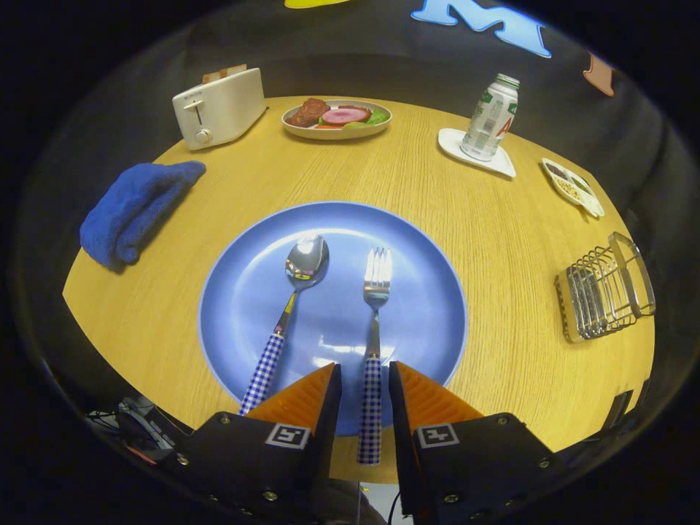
is the blue plate seen at (241,291) further away than 20 inches from cam
no
Measure the straight-line distance from the bottle seen at (491,117) to the spoon seen at (298,281). (in inches)
Roughly 14.7 inches in a straight line.
Between the fork seen at (376,291) and the blue plate seen at (241,291), what's the distance? (in inches)
Close to 4.4 inches.
Can you tell how far point (265,336) is from the camera? (in inches)
6.5 inches.
please estimate depth for point (377,100)
(in inches)
About 20.2 inches.
The spoon seen at (298,281) is how far from the camera? (in inches)
Roughly 7.5 inches.
Estimate the distance between the camera and the fork seen at (376,291). (in inches)
Around 7.5 inches.
